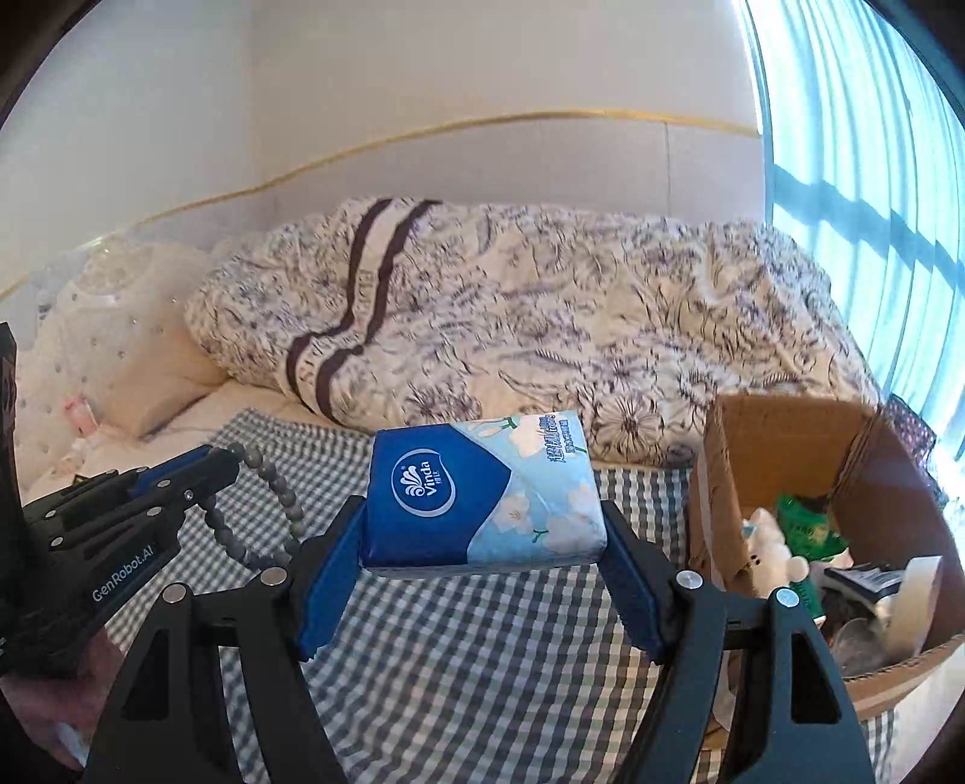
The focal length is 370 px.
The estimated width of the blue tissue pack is 2.8 inches.
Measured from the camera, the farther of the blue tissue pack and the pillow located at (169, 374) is the pillow.
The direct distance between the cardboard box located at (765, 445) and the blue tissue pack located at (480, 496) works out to 13.4 inches.
